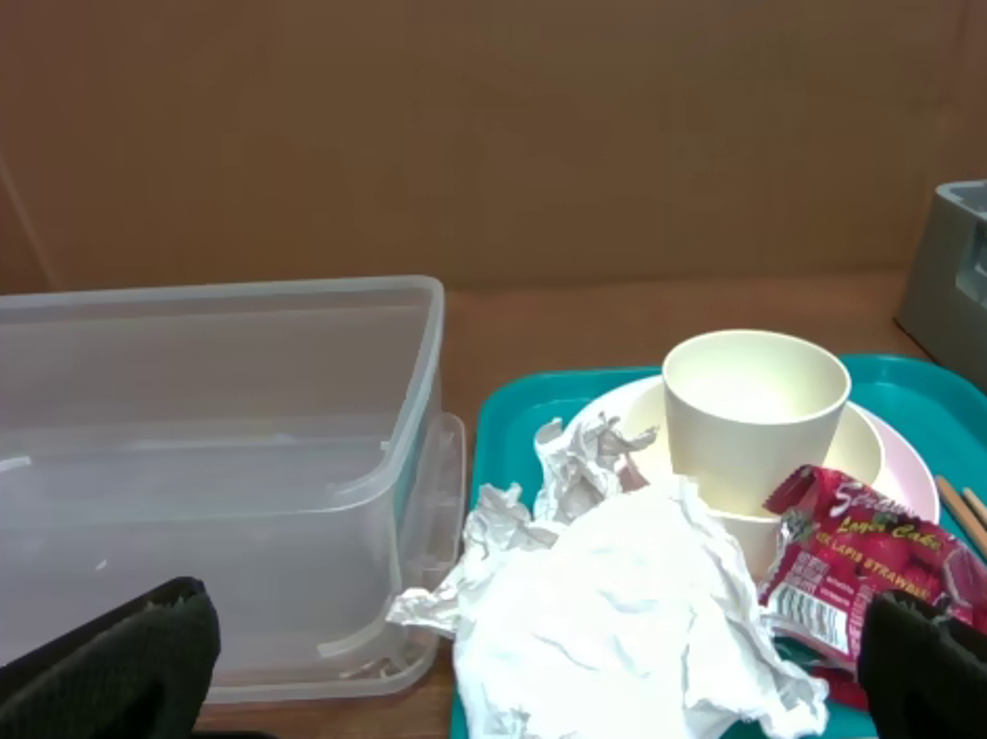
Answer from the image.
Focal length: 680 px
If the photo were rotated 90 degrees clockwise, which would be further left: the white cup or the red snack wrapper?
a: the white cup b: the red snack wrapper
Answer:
b
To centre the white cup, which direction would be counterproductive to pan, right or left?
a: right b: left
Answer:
b
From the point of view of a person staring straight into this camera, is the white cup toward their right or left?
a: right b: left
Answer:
b
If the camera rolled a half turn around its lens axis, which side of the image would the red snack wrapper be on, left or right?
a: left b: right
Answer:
a
